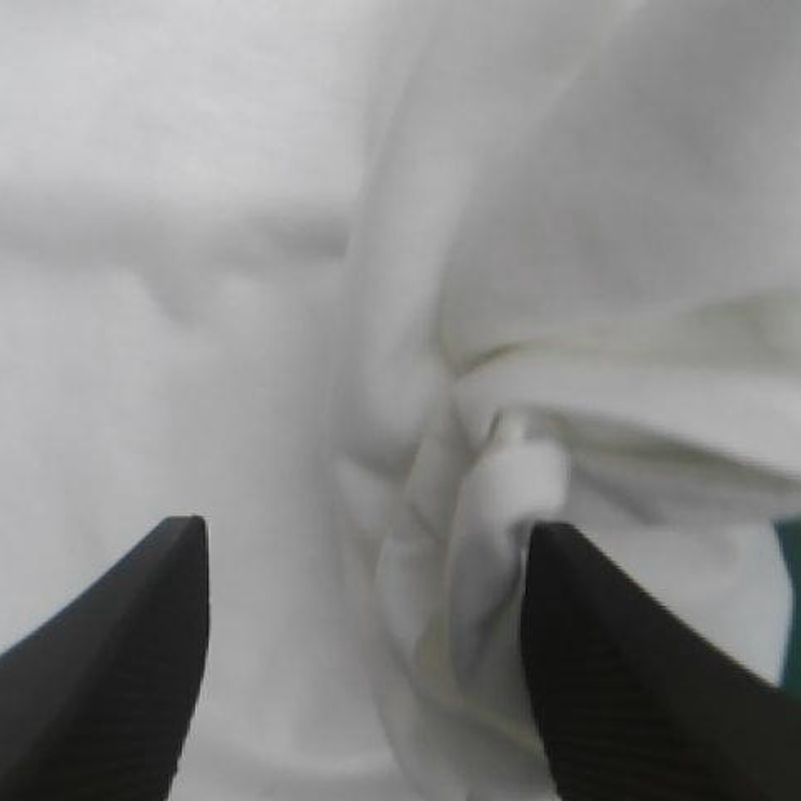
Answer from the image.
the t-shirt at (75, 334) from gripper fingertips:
9.2 centimetres
